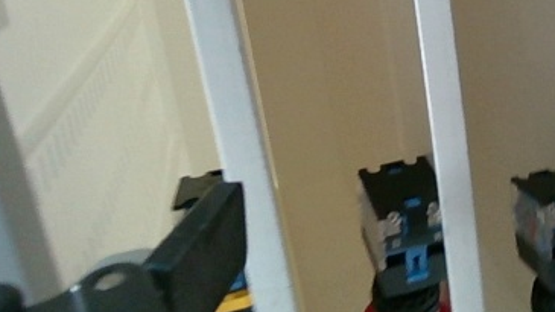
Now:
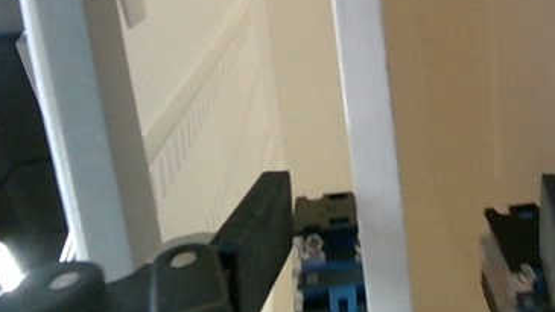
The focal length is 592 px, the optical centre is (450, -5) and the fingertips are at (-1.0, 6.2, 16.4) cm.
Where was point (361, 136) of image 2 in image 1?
[224, 114]
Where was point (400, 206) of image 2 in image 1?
[267, 171]
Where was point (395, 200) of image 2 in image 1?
[262, 167]
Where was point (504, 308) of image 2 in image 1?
[377, 253]
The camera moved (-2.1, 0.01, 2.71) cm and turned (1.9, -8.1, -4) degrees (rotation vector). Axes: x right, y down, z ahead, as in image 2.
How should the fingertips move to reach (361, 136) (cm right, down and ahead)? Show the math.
In image 1: (224, 114)
Lens distortion: small
Corrected for the turn = (224, 114) rotated by (-1.9, 8.1, 4) degrees = (306, 116)
Disparity in x = 306 - 361 = -55 px
Pixels from centre = 306 - 450 = -144 px
Depth = (focal length × move right - pixels from centre × move ahead) / disparity = (592 × (-2.1) - (-144) × 2.71) / (-55) = (-1243.2 - (-390.24)) / (-55) = -852.96 / (-55) = 15.5 cm
Right of the camera = (x - centre x) × depth / focal length = (361 - 450) × 15.5 / 592 = -2.3 cm
Down from the camera = (y - centre y) × depth / focal length = (136 - (-5)) × 15.5 / 592 = 3.7 cm
Offset = (right, down, depth) - fingertips = (-2.3, 3.7, 15.5) - (-1.0, 6.2, 16.4) = (-1.3, -2.5, -0.9) cm
If I closed now, would that point be between the fingertips? no
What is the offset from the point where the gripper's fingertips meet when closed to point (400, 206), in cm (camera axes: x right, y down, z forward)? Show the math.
In image 1: (267, 171)
Lens distortion: small
Corrected for the turn = (267, 171) rotated by (-1.9, 8.1, 4) degrees = (342, 176)
Disparity in x = 342 - 400 = -58 px
Pixels from centre = 342 - 450 = -108 px
Depth = (focal length × move right - pixels from centre × move ahead) / disparity = (592 × (-2.1) - (-108) × 2.71) / (-58) = (-1243.2 - (-292.68)) / (-58) = -950.52 / (-58) = 16.4 cm
Right of the camera = (x - centre x) × depth / focal length = (400 - 450) × 16.4 / 592 = -1.4 cm
Down from the camera = (y - centre y) × depth / focal length = (206 - (-5)) × 16.4 / 592 = 5.8 cm
Offset = (right, down, depth) - fingertips = (-1.4, 5.8, 16.4) - (-1.0, 6.2, 16.4) = (-0.4, -0.4, 0.0) cm
If I closed now, would that point be between the fingertips? yes
